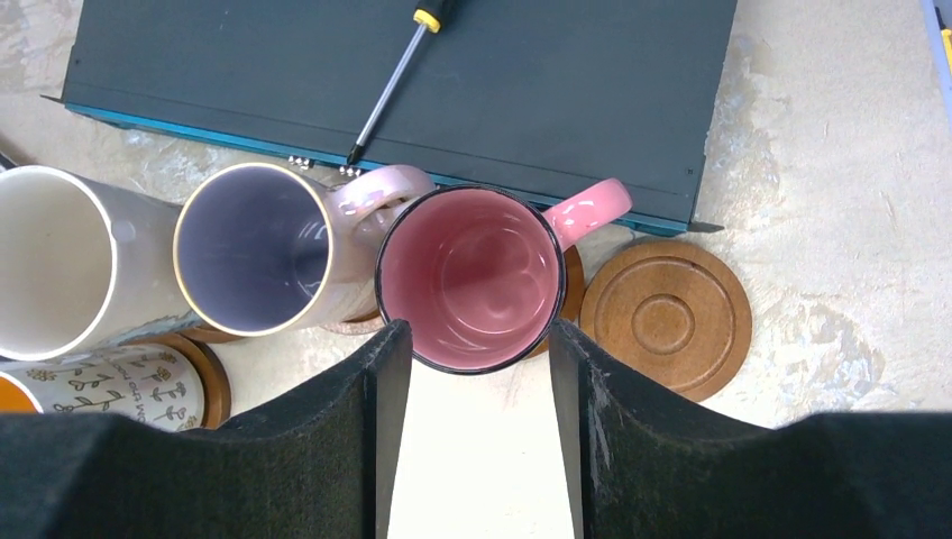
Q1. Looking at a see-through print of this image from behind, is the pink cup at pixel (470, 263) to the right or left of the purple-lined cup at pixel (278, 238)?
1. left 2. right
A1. 1

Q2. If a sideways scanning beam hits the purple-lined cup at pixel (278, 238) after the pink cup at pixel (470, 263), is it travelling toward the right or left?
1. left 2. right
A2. 1

